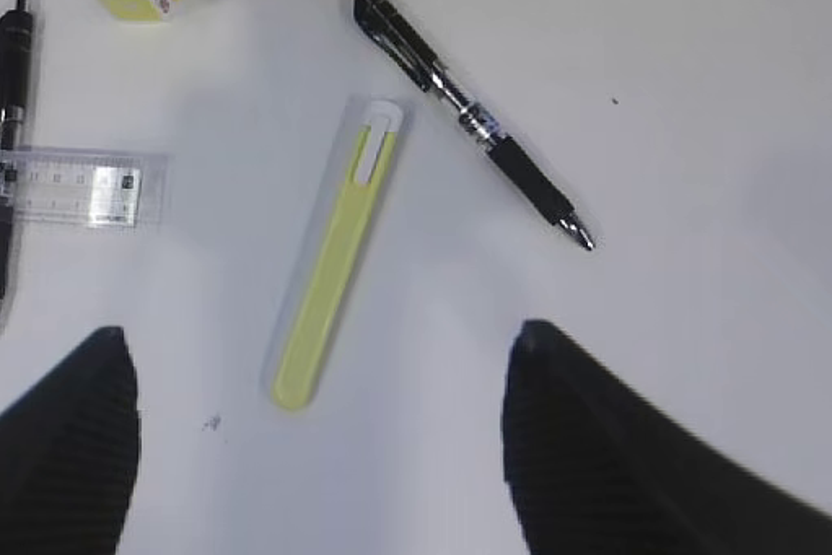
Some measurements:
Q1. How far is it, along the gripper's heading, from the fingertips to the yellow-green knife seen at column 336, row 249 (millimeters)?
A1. Approximately 177 mm.

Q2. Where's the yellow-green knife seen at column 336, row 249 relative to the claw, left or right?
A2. Right.

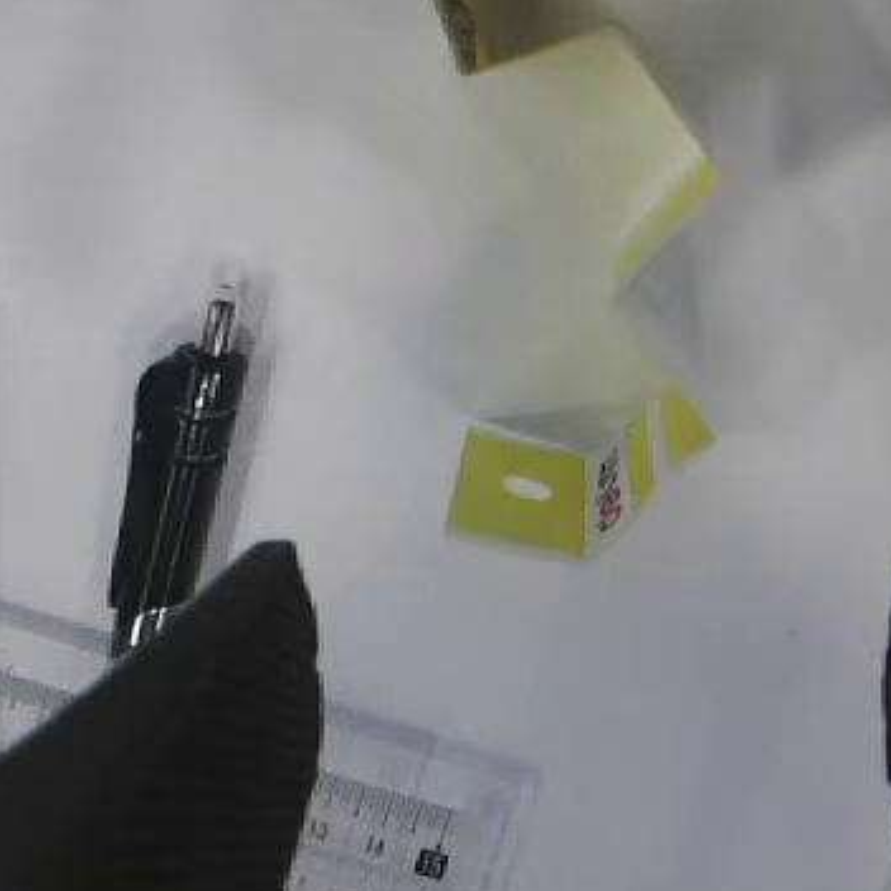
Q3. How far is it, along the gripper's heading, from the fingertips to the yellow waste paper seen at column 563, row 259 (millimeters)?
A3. Approximately 86 mm.

